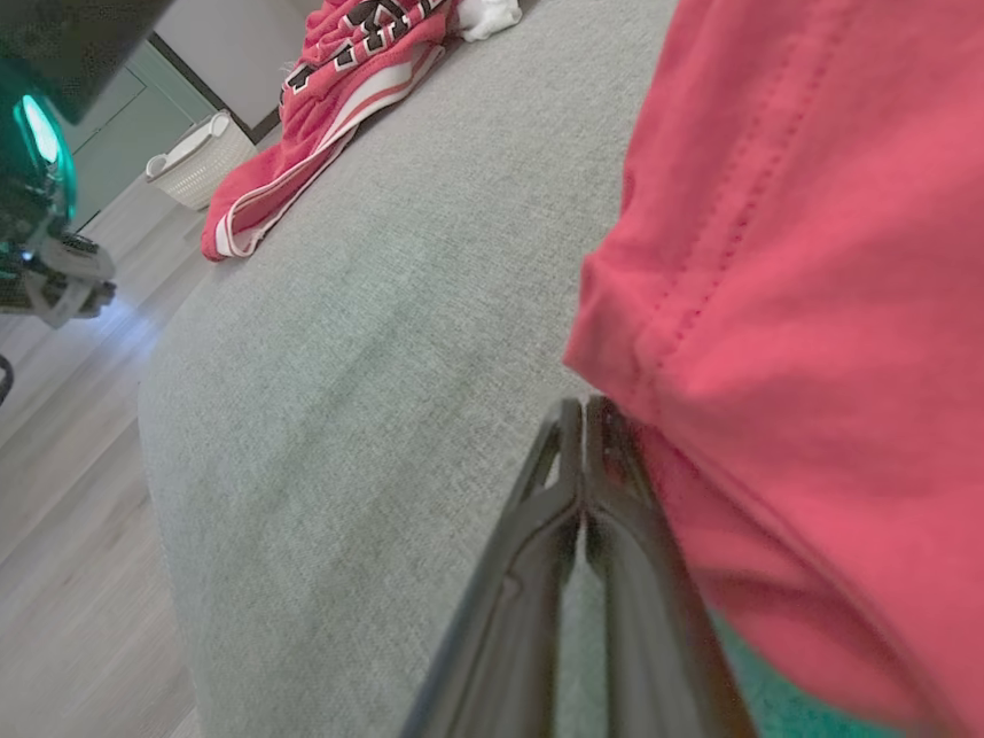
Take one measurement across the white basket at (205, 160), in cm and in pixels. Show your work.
Actual span ~ 28.7 cm
Edges: (166, 192), (243, 131)
Apparent span = sqrt((243 - 166)**2 + (192 - 131)**2) = 98 px
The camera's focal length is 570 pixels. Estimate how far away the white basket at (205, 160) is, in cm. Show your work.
Depth = focal length * actual span / apparent span = 570 * 28.7 / 98 = 166.9 cm
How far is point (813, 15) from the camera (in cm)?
7.6
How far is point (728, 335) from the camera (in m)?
0.075
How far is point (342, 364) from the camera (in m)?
0.195
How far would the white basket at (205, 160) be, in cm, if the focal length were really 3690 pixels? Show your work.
Depth = focal length * actual span / apparent span = 3690 * 28.7 / 98 = 1080.6 cm
